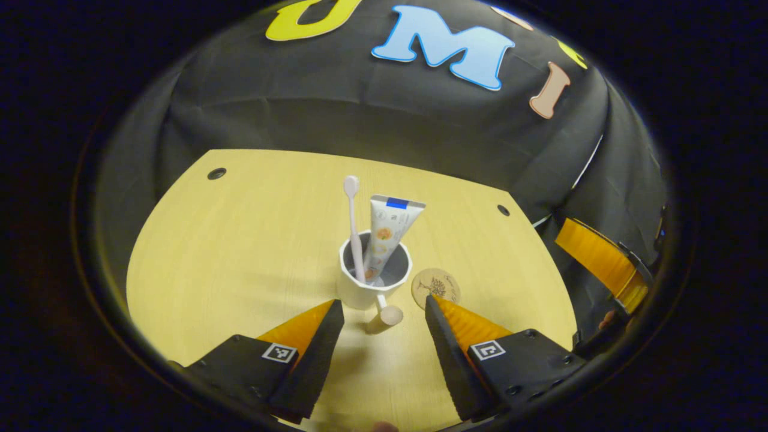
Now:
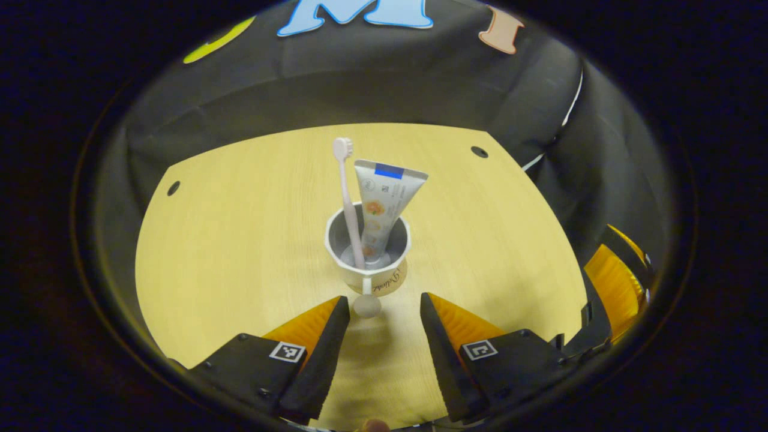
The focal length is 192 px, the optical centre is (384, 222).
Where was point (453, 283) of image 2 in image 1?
[485, 308]
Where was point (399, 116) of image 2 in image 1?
[446, 168]
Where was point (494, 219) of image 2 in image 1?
[512, 265]
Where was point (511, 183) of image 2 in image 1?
[523, 237]
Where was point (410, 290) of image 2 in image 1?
hidden
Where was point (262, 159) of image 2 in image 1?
[329, 178]
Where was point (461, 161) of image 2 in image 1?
[489, 216]
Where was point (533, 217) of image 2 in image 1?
[538, 266]
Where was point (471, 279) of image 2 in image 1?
[497, 307]
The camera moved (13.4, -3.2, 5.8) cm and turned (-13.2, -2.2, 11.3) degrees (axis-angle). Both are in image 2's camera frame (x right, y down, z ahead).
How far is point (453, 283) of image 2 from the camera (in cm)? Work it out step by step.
In image 1: (485, 308)
Lens distortion: too large to triangulate
Depth by eye ≈ 27.5 cm
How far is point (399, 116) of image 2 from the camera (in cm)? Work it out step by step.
In image 1: (446, 168)
Lens distortion: too large to triangulate
Depth by eye ≈ 48.8 cm
